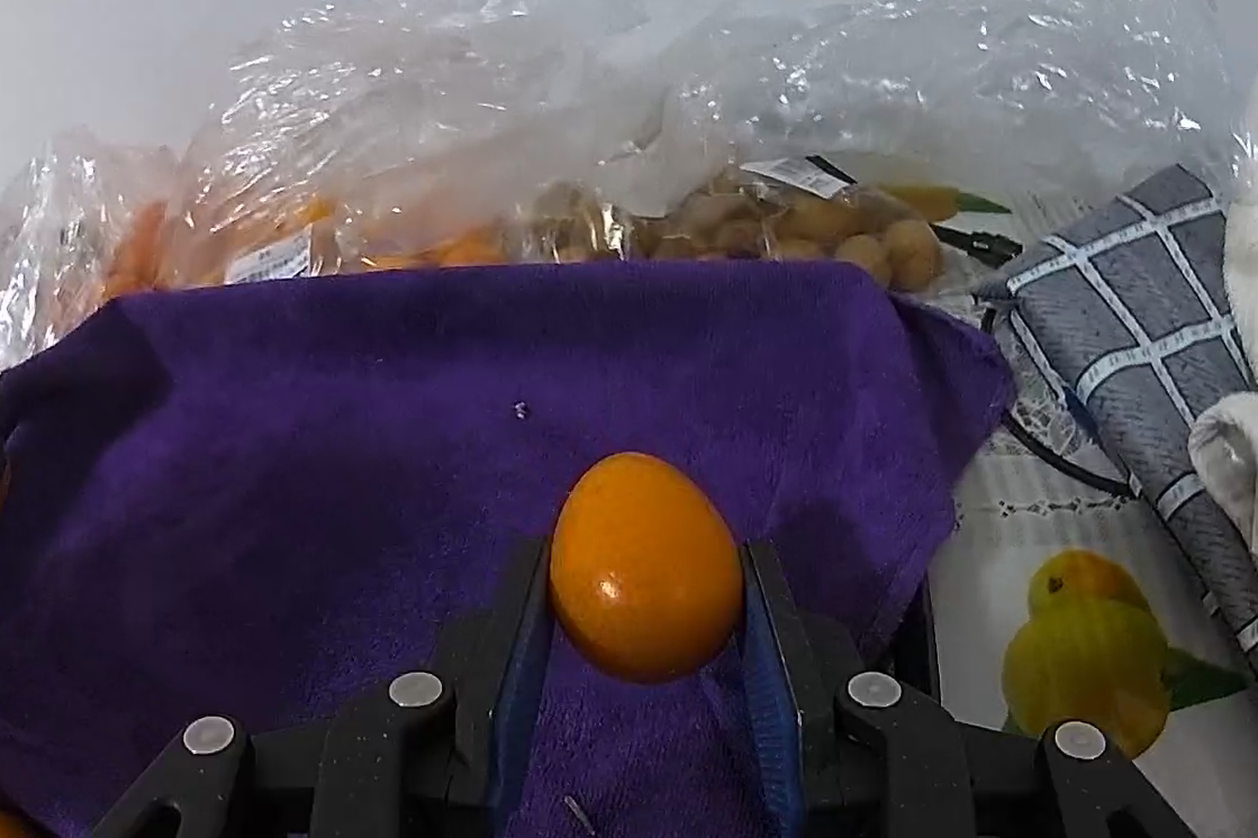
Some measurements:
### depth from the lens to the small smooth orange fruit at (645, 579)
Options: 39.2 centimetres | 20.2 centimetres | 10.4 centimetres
10.4 centimetres

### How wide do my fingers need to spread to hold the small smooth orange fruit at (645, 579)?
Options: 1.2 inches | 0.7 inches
1.2 inches

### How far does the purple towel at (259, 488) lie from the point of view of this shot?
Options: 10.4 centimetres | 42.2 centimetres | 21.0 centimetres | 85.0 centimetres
21.0 centimetres

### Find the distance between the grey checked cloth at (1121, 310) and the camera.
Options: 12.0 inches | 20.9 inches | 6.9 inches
6.9 inches

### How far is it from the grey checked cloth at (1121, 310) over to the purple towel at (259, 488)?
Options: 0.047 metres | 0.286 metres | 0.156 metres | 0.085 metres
0.286 metres

